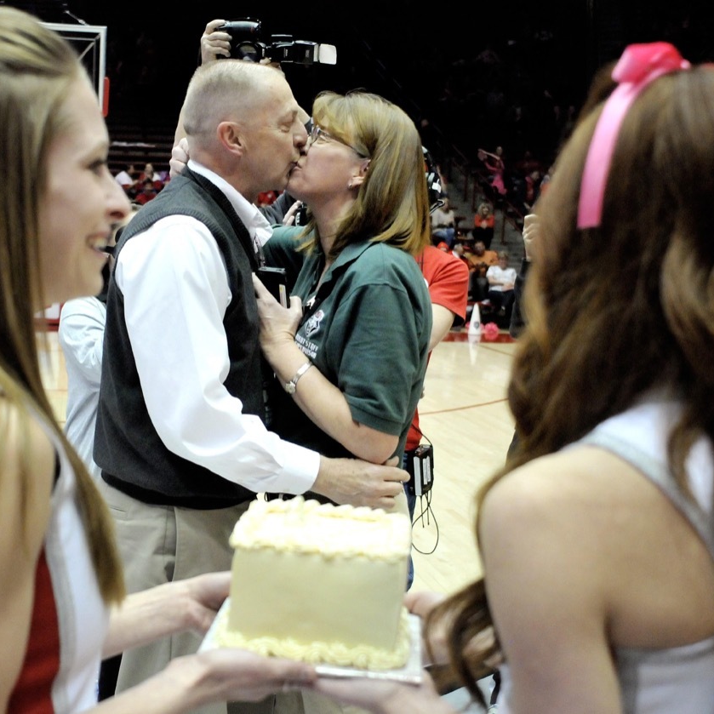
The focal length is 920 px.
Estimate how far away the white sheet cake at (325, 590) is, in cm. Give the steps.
Endpoints: (200, 646), (421, 646)
Physical span ≈ 33.6 cm
Span in pixels = 421 - 200 = 221 px
Depth = focal length · physical span / span in pixels = 920 · 33.6 / 221 = 139.9 cm
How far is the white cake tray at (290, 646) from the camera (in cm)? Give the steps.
Endpoints: (205, 633), (423, 650)
Physical span ≈ 31.2 cm
Span in pixels = √((423 - 205)² + (650 - 633)²) = 219 px
Depth = focal length · physical span / span in pixels = 920 · 31.2 / 219 = 131.1 cm
